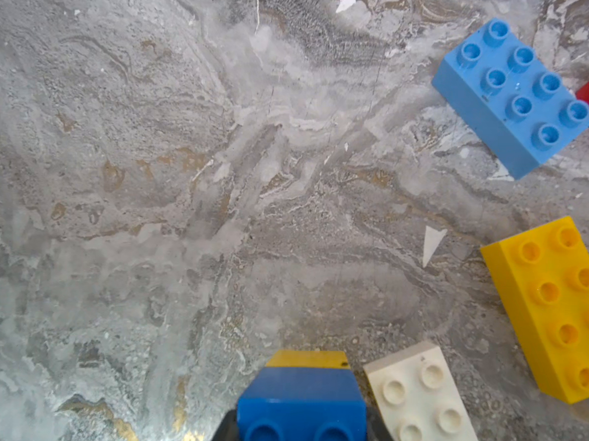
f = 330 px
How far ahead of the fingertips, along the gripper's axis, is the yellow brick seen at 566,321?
1.7 inches
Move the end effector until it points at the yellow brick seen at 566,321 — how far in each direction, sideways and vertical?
right by 4.1 inches, up by 0.1 inches
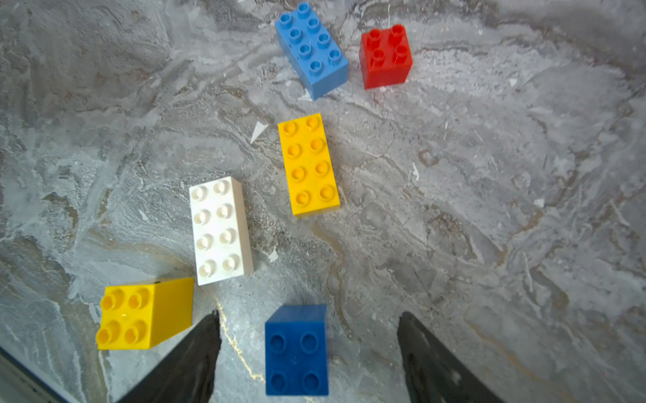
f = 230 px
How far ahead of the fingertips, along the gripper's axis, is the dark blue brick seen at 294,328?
0.5 inches
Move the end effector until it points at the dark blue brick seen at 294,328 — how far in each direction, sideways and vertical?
left by 0.3 inches, down by 0.8 inches
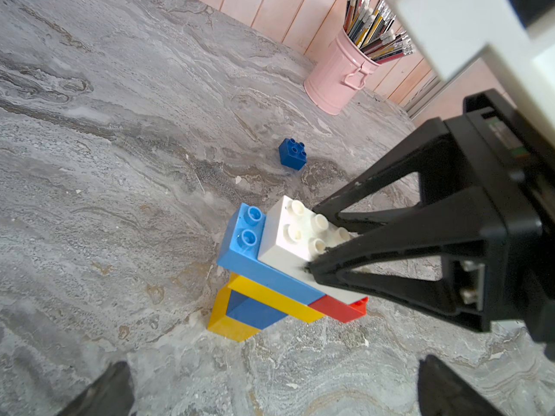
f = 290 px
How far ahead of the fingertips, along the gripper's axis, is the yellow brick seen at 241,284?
2.5 inches
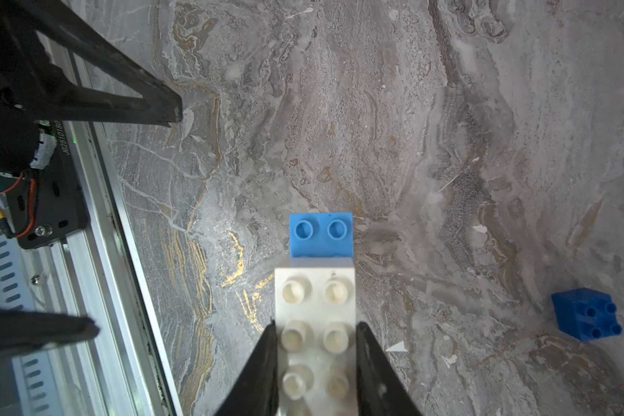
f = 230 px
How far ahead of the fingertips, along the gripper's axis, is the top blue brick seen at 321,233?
1.1 inches
